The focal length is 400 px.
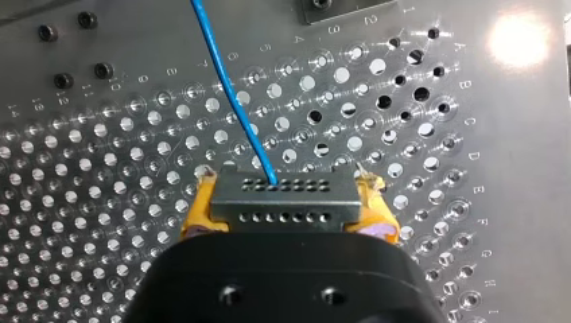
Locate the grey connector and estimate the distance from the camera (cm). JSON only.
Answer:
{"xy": [283, 210], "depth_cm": 11.1}

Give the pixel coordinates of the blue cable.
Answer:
[232, 94]

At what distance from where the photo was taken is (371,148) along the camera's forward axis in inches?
9.99

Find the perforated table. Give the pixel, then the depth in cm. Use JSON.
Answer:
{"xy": [101, 202], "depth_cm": 28.4}

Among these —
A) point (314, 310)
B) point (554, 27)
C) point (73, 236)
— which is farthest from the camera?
point (73, 236)

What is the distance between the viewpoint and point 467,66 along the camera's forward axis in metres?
0.24

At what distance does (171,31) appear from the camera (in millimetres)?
245

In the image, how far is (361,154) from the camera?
0.25m

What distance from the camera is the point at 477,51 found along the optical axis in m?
0.23

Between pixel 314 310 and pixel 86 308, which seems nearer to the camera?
pixel 314 310

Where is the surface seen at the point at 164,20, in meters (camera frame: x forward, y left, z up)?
(0.244, 0.073, 0.091)

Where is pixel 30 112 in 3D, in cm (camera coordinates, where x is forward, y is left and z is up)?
(27.7, 17.5, 4.1)

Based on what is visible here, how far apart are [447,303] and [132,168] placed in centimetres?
23.3

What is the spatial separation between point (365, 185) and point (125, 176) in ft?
0.66

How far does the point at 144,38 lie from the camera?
0.815 ft

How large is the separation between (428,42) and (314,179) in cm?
15.5

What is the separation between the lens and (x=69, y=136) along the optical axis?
0.28 m

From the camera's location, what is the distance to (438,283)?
10.88 inches

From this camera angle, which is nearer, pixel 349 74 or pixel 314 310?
pixel 314 310

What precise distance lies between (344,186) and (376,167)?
148 millimetres
